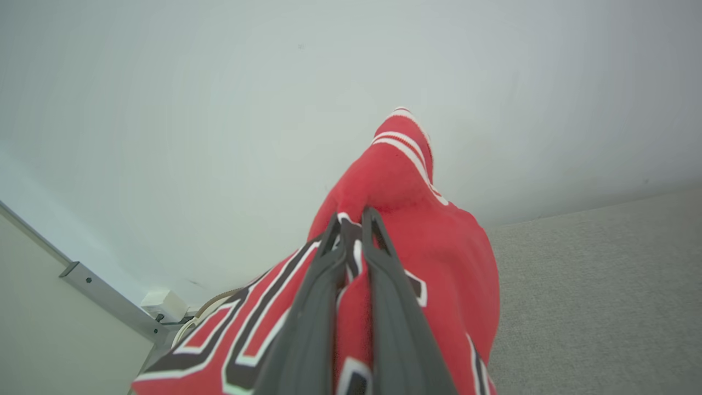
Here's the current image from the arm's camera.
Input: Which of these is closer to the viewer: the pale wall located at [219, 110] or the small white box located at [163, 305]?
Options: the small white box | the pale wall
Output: the pale wall
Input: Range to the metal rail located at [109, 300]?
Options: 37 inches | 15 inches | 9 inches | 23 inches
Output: 23 inches
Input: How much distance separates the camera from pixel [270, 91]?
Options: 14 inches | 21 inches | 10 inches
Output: 14 inches
